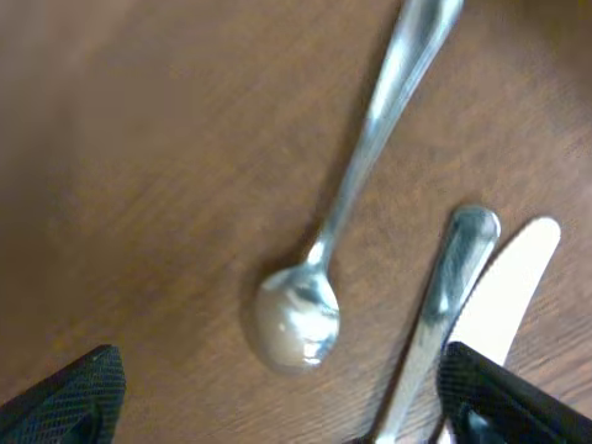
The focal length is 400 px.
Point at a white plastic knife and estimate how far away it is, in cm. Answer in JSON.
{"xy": [507, 290], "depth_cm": 16.1}
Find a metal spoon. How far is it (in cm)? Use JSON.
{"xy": [302, 316], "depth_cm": 18.9}
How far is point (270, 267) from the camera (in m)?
0.20
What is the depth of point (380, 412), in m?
0.19
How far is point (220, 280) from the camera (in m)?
0.21
